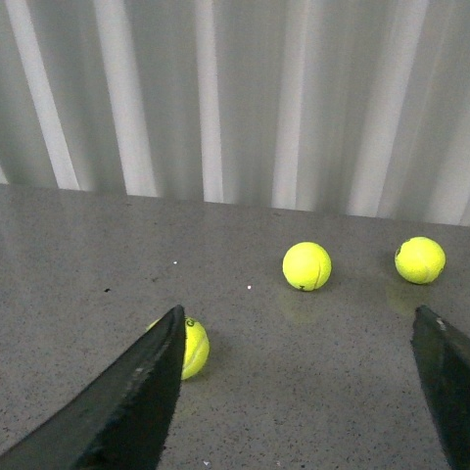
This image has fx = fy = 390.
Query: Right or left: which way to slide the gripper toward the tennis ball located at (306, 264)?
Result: right
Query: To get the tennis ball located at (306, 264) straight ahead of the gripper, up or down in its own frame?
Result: down
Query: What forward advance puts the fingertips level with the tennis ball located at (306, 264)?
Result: approx. 0.359 metres
